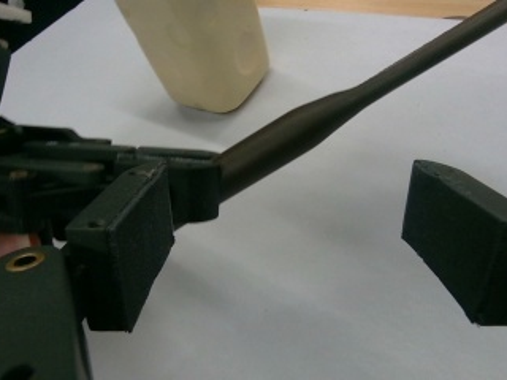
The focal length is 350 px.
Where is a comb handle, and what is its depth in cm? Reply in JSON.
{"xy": [341, 111], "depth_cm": 14.1}
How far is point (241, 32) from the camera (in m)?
0.27
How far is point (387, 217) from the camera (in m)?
0.21
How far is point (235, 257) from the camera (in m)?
0.22
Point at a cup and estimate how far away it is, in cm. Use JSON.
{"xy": [198, 48], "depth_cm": 25.0}
